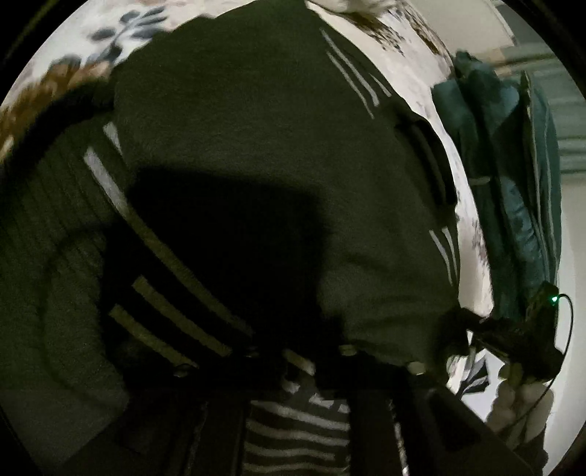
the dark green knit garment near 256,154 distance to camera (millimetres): 121
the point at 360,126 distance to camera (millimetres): 171
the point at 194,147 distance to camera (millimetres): 102
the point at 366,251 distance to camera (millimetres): 162
